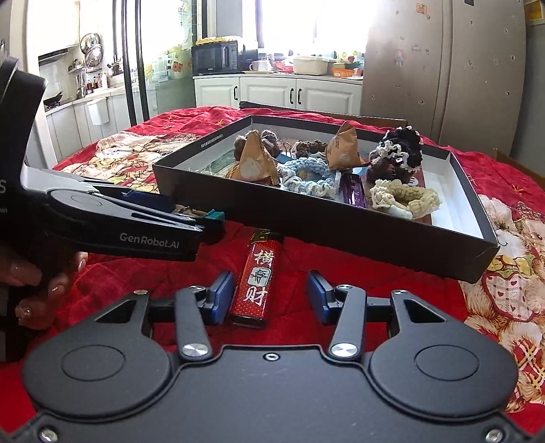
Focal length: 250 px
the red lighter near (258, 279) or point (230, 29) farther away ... Point (230, 29)
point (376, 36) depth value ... 92.9 cm
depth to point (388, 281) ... 16.3 cm
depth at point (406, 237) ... 15.9 cm
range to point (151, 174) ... 30.8 cm
